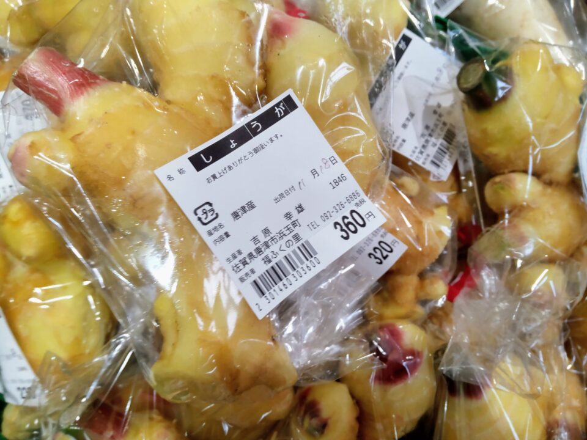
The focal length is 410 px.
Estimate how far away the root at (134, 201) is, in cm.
15.8
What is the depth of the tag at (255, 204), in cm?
14.0
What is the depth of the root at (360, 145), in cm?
17.3
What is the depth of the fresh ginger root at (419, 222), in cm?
18.4
